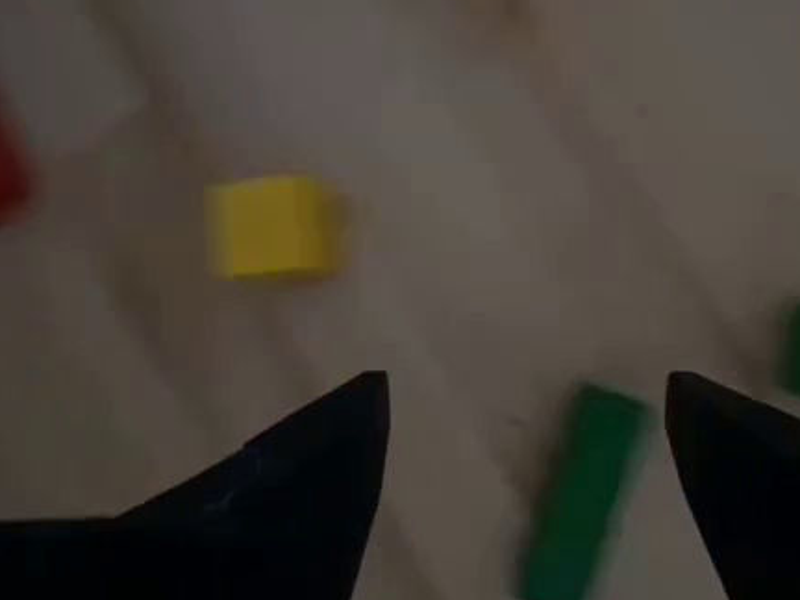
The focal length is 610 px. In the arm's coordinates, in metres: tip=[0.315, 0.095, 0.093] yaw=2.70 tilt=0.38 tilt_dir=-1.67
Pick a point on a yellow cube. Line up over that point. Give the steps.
Yellow cube: at (275, 221)
Going straight down, the gripper lands at: (545, 345)
Offset right in the picture ≈ -0.085 m
Offset up in the picture ≈ 0.041 m
Picture right, in the arm's axes = (cos(yaw), sin(yaw)) = (cos(2.70), sin(2.70)) = (-0.904, 0.427)
Picture up, in the arm's axes = (-sin(yaw), cos(yaw)) = (-0.427, -0.904)
Move = offset right × picture right + offset up × picture up = -0.085 × (-0.904, 0.427) + 0.041 × (-0.427, -0.904) = (0.059, -0.073) m
Target = tip + move = (0.315, 0.095) + (0.059, -0.073) = (0.374, 0.022) m
Distance to move = √(0.059² + (-0.073)²) = 0.094 m
Lined up before moving (within 0.02 m)? 0.094 ≥ 0.02, so no
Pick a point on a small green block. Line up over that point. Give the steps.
Small green block: at (608, 419)
Going straight down, the gripper lands at: (545, 345)
Offset right in the picture ≈ 0.021 m
Offset up in the picture ≈ -0.023 m
Picture right, in the arm's axes = (cos(yaw), sin(yaw)) = (cos(2.70), sin(2.70)) = (-0.904, 0.427)
Picture up, in the arm's axes = (-sin(yaw), cos(yaw)) = (-0.427, -0.904)
Move = offset right × picture right + offset up × picture up = 0.021 × (-0.904, 0.427) + (-0.023) × (-0.427, -0.904) = (-0.009, 0.030) m
Target = tip + move = (0.315, 0.095) + (-0.009, 0.030) = (0.306, 0.125) m
Distance to move = √((-0.009)² + 0.030²) = 0.031 m
Lined up before moving (within 0.02 m)? 0.031 ≥ 0.02, so no
